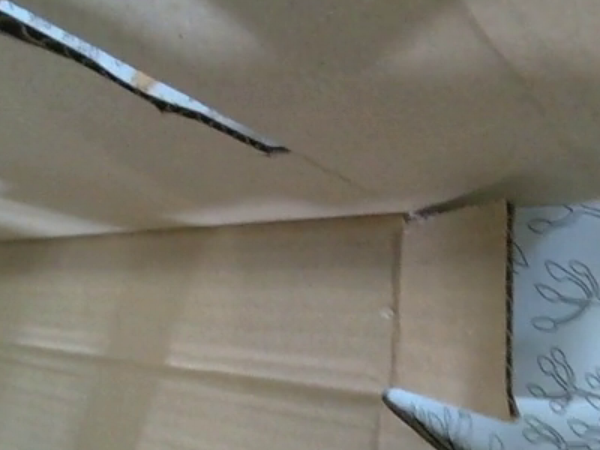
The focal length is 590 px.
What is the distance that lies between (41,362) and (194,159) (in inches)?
7.13

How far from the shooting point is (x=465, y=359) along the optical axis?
5.63 inches

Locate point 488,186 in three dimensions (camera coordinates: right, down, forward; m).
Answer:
(0.041, -0.008, 0.126)

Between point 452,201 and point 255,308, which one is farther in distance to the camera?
point 255,308

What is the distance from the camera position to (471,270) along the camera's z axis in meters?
0.144

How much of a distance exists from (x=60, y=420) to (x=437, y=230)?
0.194m

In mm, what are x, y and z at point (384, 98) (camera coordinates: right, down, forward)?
(13, -19, 92)

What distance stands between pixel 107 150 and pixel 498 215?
0.304ft

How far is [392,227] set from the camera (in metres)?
0.161

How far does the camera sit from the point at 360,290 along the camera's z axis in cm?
16.5

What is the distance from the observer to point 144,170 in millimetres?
149

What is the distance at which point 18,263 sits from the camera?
0.953 feet

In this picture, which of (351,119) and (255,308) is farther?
(255,308)

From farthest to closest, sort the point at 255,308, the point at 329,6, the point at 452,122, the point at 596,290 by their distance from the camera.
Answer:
the point at 255,308, the point at 596,290, the point at 452,122, the point at 329,6

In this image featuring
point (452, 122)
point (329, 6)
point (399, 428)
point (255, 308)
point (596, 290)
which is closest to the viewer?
point (329, 6)

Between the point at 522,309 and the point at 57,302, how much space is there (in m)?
0.208

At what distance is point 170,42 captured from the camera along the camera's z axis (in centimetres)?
8.5

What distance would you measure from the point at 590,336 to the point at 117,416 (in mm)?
179

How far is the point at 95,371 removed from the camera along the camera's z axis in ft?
0.794

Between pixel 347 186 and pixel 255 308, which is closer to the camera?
pixel 347 186

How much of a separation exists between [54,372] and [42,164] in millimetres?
141

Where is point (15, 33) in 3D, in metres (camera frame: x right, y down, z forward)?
(-0.041, -0.028, 0.089)

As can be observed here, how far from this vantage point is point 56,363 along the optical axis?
26.2cm
